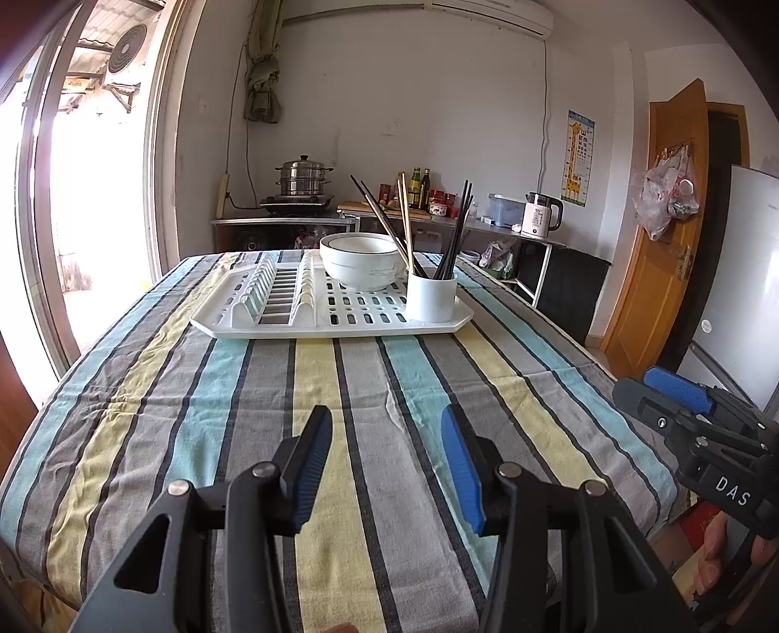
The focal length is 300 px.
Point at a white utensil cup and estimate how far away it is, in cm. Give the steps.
Position in the image: (428, 297)
Opposite edges: (406, 297), (454, 301)
Span in pixels = √((454 − 406)² + (301 − 297)²) = 48 px
Physical span ≈ 6.4 cm
Distance = focal length × physical span / span in pixels = 300 × 6.4 / 48 = 40.0 cm
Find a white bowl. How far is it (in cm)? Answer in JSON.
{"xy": [366, 262], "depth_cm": 42.8}
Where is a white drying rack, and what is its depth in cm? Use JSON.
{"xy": [266, 300], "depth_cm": 42.2}
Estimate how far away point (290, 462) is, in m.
0.081
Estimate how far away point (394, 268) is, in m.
0.451
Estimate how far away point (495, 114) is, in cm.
138.2
